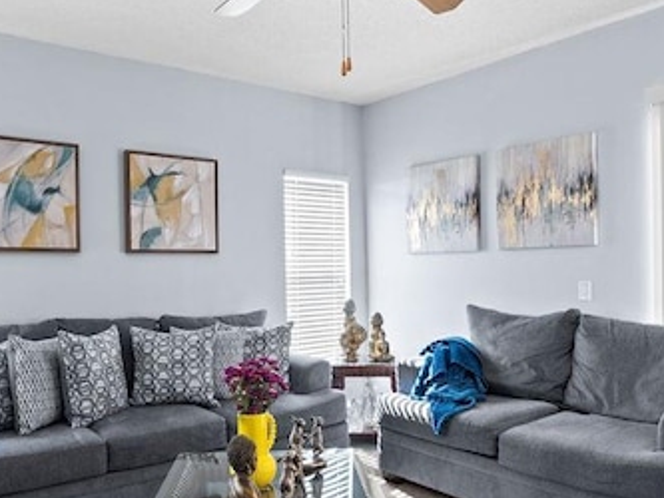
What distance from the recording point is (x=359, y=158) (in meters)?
5.58

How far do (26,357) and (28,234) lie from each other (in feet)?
3.13

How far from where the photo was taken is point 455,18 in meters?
3.76

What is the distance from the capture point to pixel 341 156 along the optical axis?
17.9 feet

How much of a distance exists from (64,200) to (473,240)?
8.95 ft

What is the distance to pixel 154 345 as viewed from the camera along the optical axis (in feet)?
11.8

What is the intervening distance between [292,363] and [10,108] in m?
2.28

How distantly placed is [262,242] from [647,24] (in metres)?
2.82

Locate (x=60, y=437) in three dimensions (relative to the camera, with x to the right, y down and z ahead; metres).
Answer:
(-1.24, 0.86, 2.90)

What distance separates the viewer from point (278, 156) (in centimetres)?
500

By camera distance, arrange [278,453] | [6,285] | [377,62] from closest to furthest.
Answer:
[278,453]
[6,285]
[377,62]

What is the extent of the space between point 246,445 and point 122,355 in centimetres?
213

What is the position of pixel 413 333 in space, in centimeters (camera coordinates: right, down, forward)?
(63, 66, 510)

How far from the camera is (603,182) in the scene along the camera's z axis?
12.9ft

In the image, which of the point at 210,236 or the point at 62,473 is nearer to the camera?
the point at 62,473

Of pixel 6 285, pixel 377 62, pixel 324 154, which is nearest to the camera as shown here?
pixel 6 285

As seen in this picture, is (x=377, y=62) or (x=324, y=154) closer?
(x=377, y=62)

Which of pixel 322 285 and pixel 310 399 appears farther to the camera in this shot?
pixel 322 285

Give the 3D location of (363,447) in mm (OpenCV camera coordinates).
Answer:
(219, 1404, 4588)

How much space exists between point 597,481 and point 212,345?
212 centimetres

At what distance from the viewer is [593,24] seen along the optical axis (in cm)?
392

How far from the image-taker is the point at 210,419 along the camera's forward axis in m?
3.32

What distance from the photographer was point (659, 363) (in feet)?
10.6
